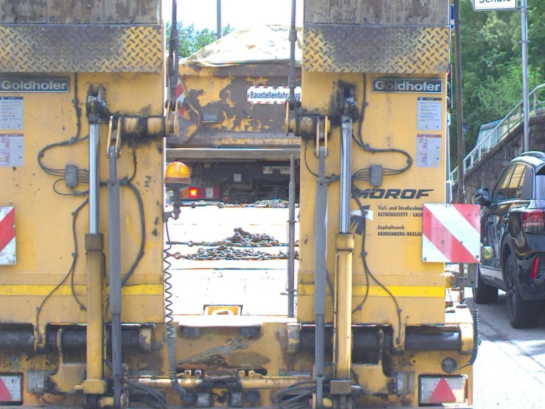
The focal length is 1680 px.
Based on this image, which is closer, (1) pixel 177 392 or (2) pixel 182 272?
(1) pixel 177 392

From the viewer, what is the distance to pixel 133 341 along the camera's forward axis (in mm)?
8283

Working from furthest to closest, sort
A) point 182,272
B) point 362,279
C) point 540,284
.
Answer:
point 540,284 > point 182,272 > point 362,279

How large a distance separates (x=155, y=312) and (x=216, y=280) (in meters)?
1.36

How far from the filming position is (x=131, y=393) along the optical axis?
8203 mm

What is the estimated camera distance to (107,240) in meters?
8.09

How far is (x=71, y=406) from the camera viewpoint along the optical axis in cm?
848

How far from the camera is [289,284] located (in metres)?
9.37

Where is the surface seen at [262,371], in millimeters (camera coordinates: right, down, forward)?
(-51, 844, 8575)

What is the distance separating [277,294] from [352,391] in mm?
1064

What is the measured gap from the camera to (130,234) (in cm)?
817

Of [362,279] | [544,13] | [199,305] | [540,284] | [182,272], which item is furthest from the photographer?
[544,13]

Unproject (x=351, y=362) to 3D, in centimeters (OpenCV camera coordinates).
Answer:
(39, 76, 814)

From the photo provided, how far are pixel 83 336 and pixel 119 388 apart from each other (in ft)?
1.14

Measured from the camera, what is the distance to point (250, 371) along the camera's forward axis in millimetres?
8570

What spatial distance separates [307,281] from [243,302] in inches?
29.9

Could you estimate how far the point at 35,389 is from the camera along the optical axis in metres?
8.48

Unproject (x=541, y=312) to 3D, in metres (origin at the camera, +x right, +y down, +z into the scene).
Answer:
(2.36, 0.94, 14.73)

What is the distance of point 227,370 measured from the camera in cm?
857

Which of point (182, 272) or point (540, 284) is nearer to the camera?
point (182, 272)

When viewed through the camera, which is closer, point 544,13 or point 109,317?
point 109,317

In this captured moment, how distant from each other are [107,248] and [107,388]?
681 millimetres

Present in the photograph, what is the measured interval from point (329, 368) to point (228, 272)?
6.44 feet
